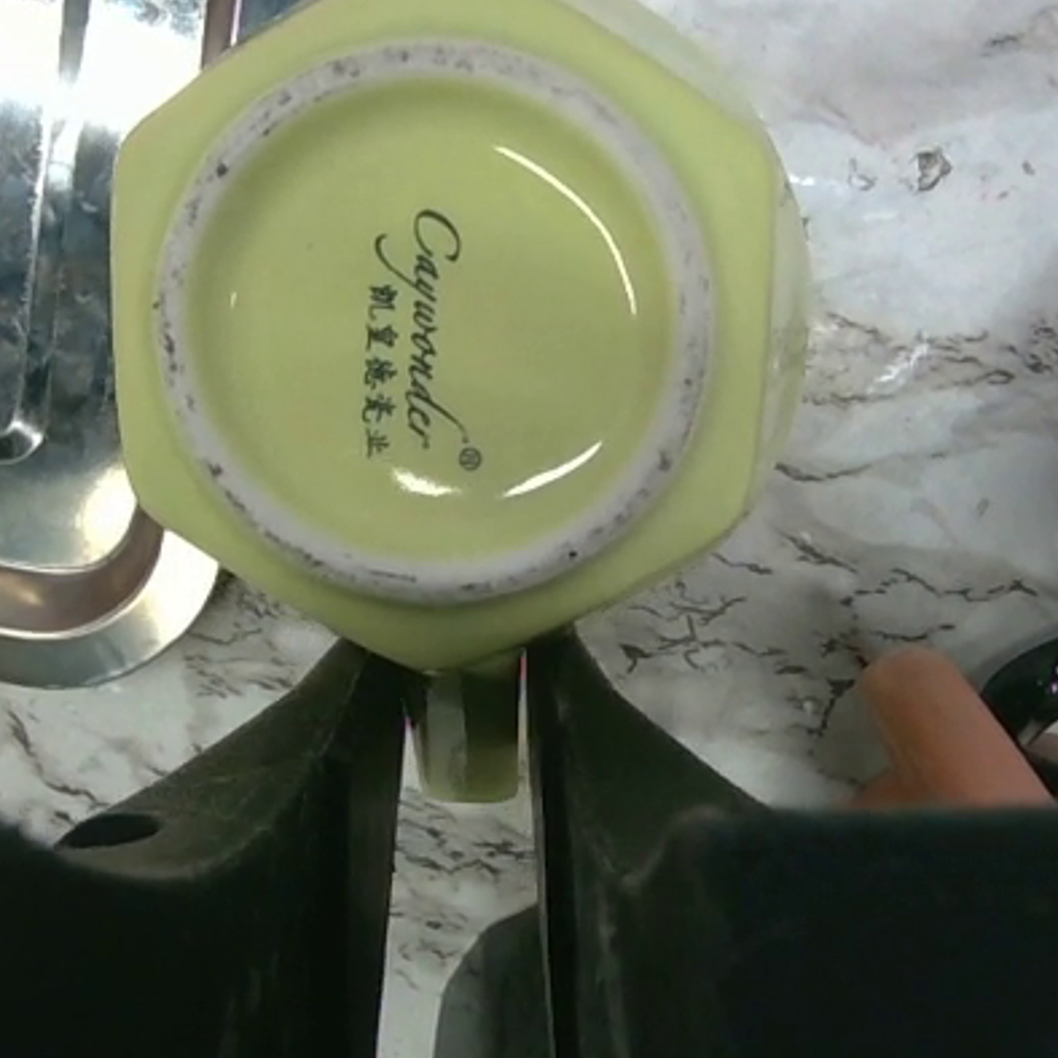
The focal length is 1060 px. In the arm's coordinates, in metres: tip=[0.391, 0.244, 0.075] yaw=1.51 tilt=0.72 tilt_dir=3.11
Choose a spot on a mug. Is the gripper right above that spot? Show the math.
Mug: pixel (460, 259)
Where the gripper would land: (472, 631)
Gap right in the picture ≈ 0.004 m
Gap up in the picture ≈ 0.048 m
Picture right, in the arm's axes = (cos(yaw), sin(yaw)) = (cos(1.51), sin(1.51)) = (0.061, 0.998)
Picture up, in the arm's axes = (-sin(yaw), cos(yaw)) = (-0.998, 0.061)
Move = gap right * picture right + gap up * picture up = 0.004 * (0.061, 0.998) + 0.048 * (-0.998, 0.061) = (-0.048, 0.007) m
Target = tip + move = (0.391, 0.244) + (-0.048, 0.007) = (0.343, 0.251) m
Length of the move = sqrt((-0.048)^2 + 0.007^2) = 0.049 m
Lined up (within 0.02 m)? 0.049 >= 0.02, so no
